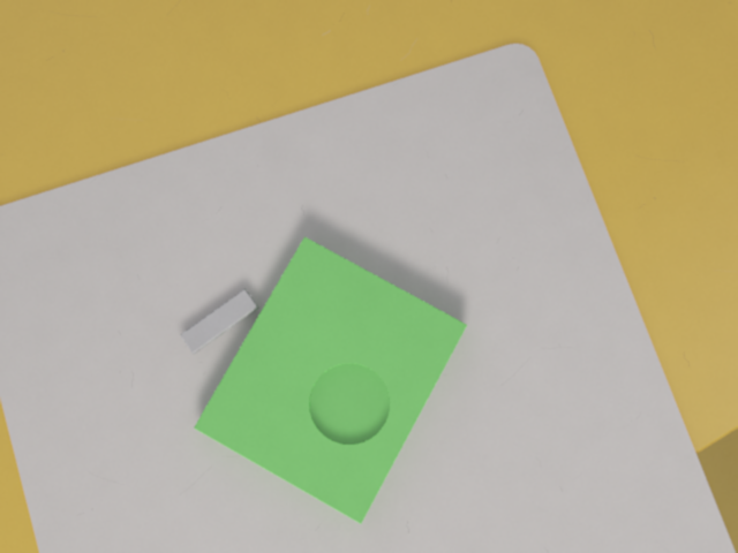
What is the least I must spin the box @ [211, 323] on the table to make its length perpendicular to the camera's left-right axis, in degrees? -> Approximately 54 deg.
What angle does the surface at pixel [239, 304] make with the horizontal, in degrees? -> Approximately 0 deg.
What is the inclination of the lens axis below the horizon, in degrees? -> Approximately 80 deg.
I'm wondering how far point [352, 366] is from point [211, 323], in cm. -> Approximately 10 centimeters.
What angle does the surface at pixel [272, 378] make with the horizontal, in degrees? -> Approximately 0 deg.
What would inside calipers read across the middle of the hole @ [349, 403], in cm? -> Approximately 5 centimeters.
